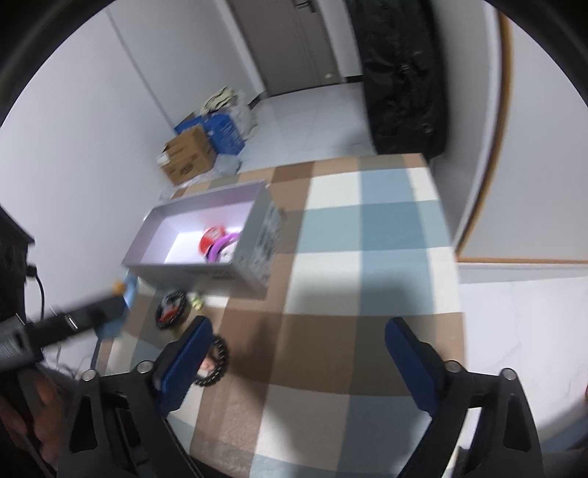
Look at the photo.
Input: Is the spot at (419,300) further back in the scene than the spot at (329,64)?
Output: no
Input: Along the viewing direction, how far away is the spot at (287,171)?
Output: around 0.317 meters
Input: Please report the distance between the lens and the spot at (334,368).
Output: around 0.152 meters
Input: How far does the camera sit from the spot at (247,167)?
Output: around 1.192 meters
